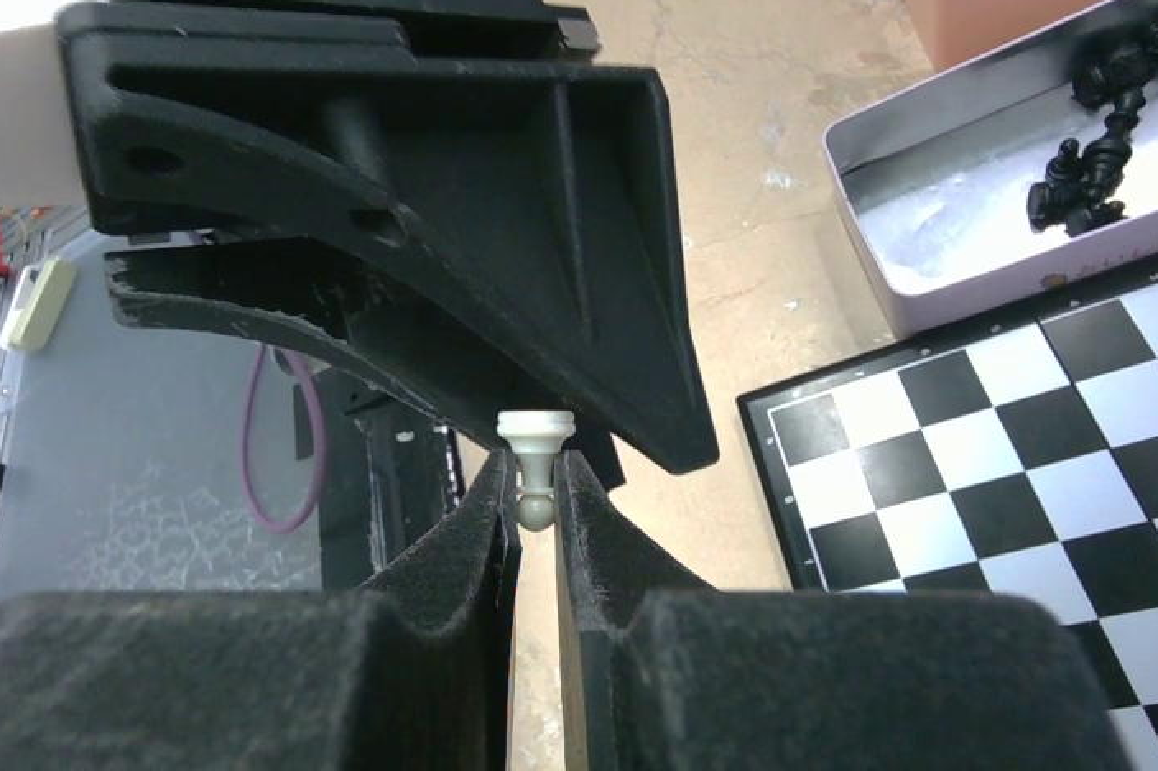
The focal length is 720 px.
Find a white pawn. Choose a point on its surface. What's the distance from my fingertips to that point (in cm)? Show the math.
Where the fingertips would meet: at (536, 461), depth: about 15.0 cm
White pawn: at (535, 451), depth: about 13.7 cm
Forward = object depth - fingertip depth = 13.7 - 15.0 = -1.3 cm
Right of the fingertips: about 0.0 cm
Down from the fingertips: about -0.3 cm
Distance = sqrt(forward^2 + right^2 + down^2) = sqrt((-1.3)^2 + 0.0^2 + (-0.3)^2) = 1.3 cm
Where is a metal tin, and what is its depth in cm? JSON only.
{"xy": [986, 198], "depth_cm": 37.3}
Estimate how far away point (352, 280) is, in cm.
16.2
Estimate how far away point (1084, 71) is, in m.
0.36
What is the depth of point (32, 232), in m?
0.88
